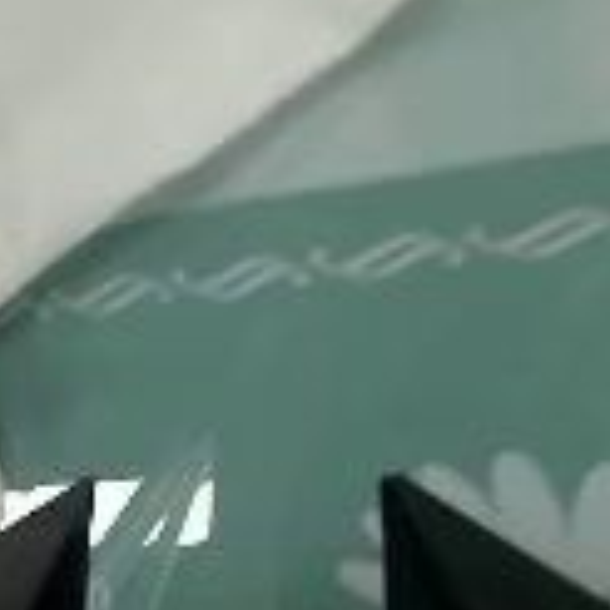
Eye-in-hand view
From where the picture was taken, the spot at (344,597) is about 0.32 metres away.
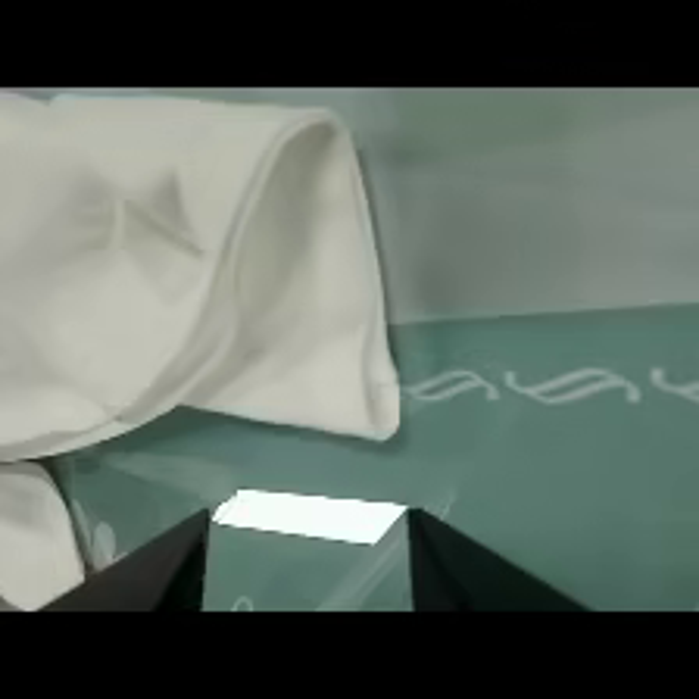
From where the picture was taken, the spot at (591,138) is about 0.16 metres away.
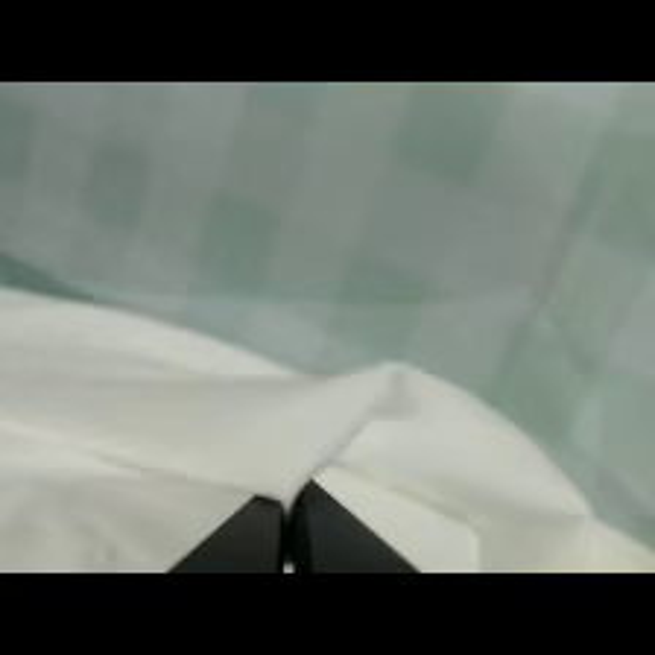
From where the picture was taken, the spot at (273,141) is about 0.32 metres away.
